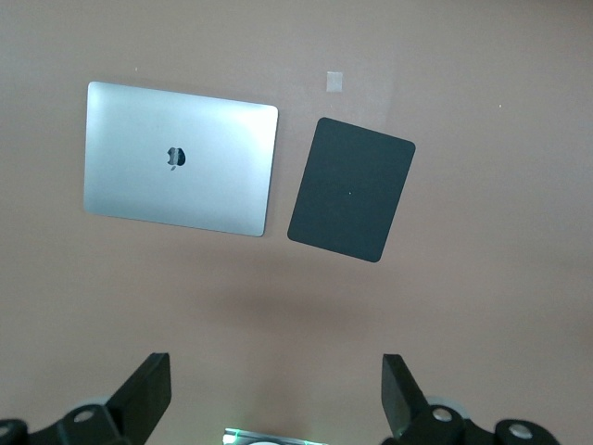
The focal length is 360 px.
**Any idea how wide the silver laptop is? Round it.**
approximately 0.21 m

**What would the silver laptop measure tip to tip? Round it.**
approximately 0.30 m

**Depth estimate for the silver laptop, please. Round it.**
approximately 0.58 m

